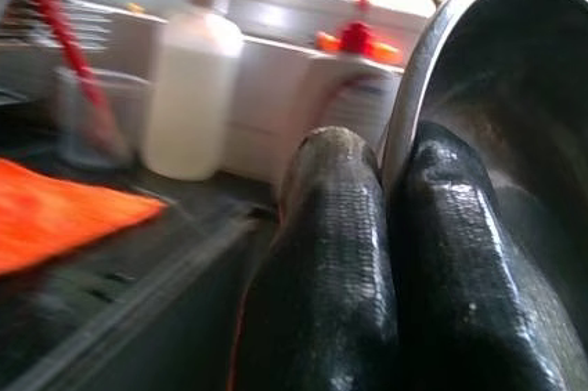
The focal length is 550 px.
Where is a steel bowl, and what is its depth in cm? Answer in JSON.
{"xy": [519, 65], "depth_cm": 17.7}
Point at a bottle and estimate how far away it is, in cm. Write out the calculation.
Pixel: (199, 42)
Opposite edges: (157, 52), (237, 67)
Span in the image = √((237 − 157)² + (67 − 52)²) = 81 px
Actual span ≈ 7.0 cm
Distance from the camera = focal length × actual span / span in the image = 550 × 7.0 / 81 = 47.5 cm
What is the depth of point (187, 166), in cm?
48.1
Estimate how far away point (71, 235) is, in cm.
31.6
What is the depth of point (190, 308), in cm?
33.6
